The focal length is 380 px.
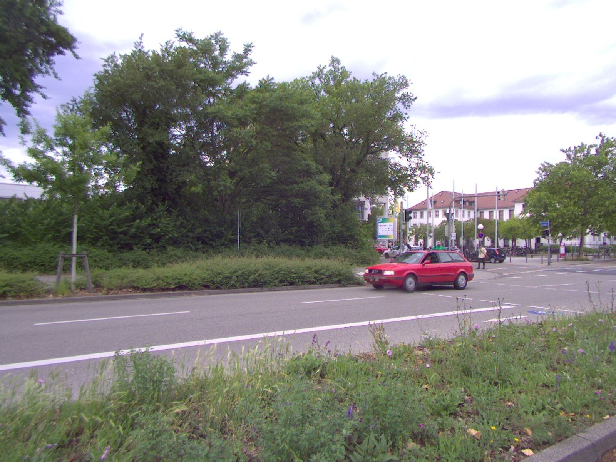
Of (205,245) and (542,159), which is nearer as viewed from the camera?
(205,245)

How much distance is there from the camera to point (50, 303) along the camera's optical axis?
906cm

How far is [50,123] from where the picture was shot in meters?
9.98

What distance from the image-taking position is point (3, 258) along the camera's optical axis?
14.2 meters

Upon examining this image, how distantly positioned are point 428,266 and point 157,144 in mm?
14462

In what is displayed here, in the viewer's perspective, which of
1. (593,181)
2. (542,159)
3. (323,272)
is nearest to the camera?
(323,272)

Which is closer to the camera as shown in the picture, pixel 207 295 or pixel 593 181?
pixel 207 295

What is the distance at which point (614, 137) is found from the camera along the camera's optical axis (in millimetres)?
40483

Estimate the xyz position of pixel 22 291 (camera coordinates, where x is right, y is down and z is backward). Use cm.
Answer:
(-742, 150, -956)

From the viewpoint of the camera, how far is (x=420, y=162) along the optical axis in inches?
1233

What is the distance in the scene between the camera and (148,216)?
17.9m

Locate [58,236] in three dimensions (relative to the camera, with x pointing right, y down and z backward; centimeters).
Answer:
(-1093, 26, -1618)

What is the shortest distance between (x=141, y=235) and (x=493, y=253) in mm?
33534

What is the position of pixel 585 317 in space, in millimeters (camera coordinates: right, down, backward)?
(4751, 1425, -6669)

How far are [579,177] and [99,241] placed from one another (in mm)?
46005

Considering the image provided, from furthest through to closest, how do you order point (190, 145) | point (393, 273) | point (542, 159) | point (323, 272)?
point (542, 159)
point (190, 145)
point (323, 272)
point (393, 273)

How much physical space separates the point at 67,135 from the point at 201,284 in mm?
5656

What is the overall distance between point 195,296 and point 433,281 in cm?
817

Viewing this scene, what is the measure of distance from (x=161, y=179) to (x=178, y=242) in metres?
3.70

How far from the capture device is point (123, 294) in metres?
10.6

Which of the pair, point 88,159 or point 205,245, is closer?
point 88,159

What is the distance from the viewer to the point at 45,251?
49.3 ft

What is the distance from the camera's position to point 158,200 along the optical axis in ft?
66.8
